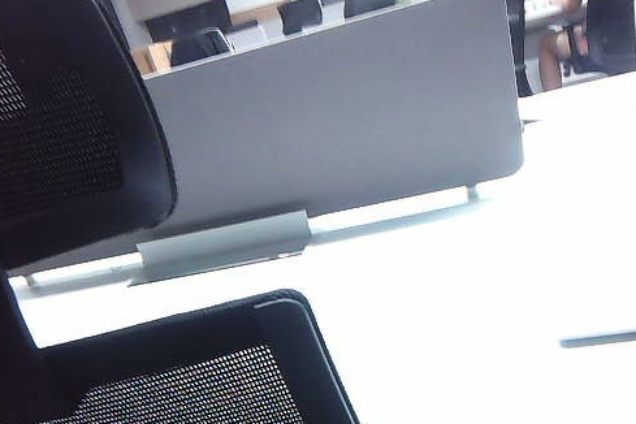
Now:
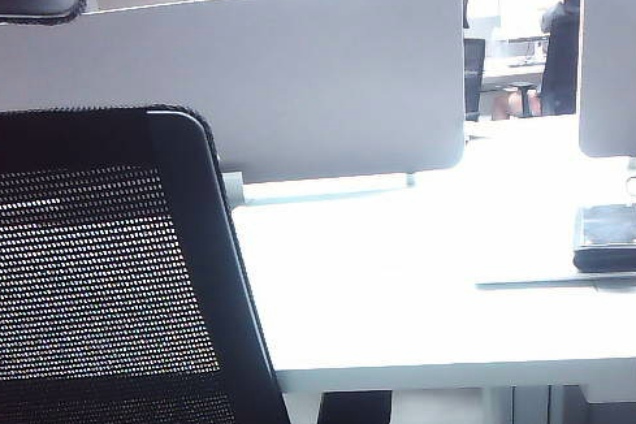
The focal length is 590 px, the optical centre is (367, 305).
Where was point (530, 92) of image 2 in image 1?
[575, 31]
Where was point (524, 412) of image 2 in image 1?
hidden
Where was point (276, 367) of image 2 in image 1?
out of view
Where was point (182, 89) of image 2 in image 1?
[239, 140]
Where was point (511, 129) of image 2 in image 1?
[567, 103]
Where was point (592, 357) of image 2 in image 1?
out of view
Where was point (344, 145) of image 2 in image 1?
[401, 170]
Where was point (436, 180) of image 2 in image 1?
[498, 189]
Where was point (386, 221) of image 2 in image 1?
[457, 255]
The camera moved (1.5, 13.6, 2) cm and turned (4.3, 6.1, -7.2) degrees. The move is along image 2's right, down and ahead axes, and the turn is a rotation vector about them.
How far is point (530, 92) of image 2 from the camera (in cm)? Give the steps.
In image 1: (575, 31)
Lens distortion: small
Corrected for the turn = (575, 31) rotated by (-4.3, -6.1, 7.2) degrees = (530, 113)
Shift in y = 113 - 92 = 21 px
Pixels from centre = 113 - 305 = -192 px
Depth = (focal length * move down - pixels from centre * move ahead) / shift = (590 * 13.6 - (-192) * 2) / 21 = (8024 - (-384)) / 21 = 8408 / 21 = 400.4 cm
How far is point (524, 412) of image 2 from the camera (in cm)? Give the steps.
In image 1: hidden, so can't triangulate
Depth ≈ 114.2 cm
